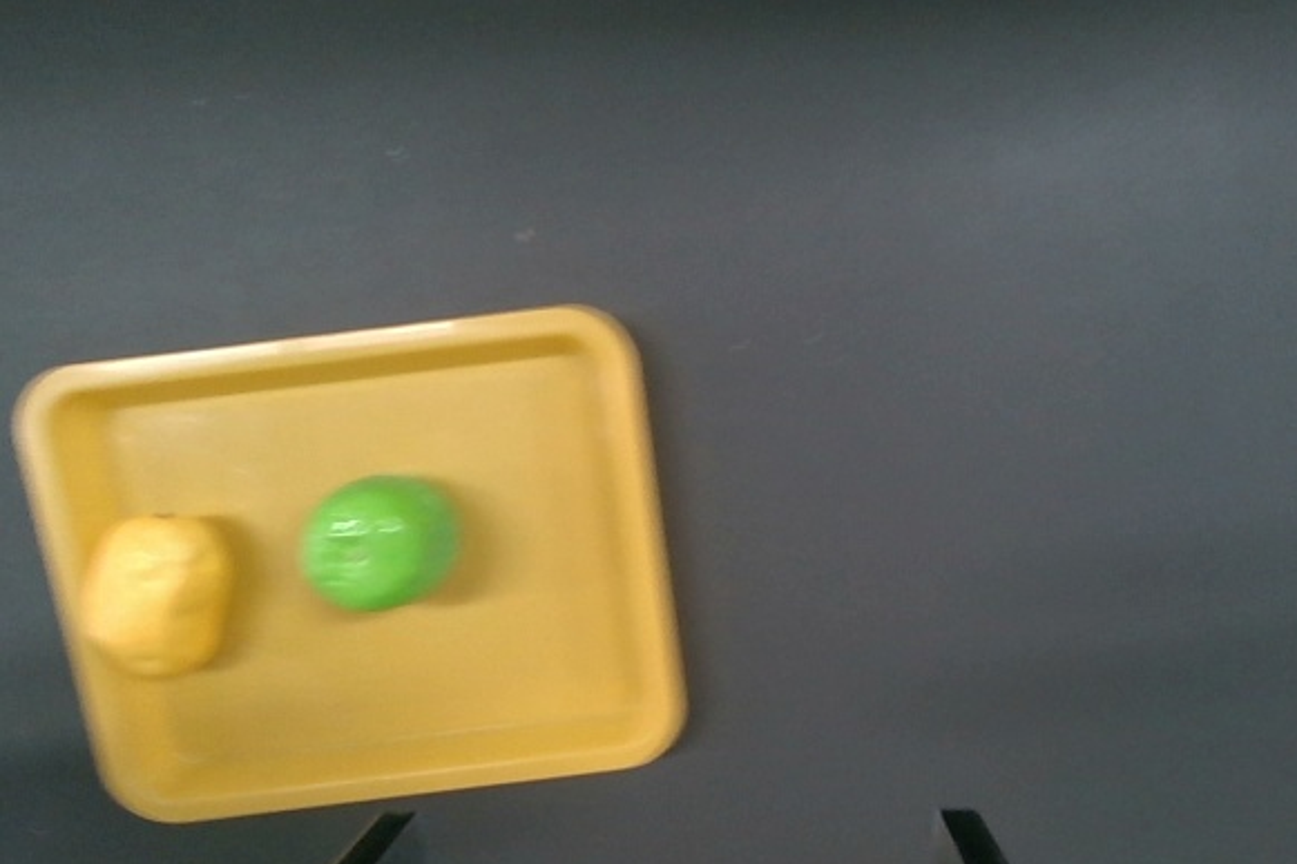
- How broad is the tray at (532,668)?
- ~33.8 centimetres
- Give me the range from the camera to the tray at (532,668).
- ~52.1 centimetres
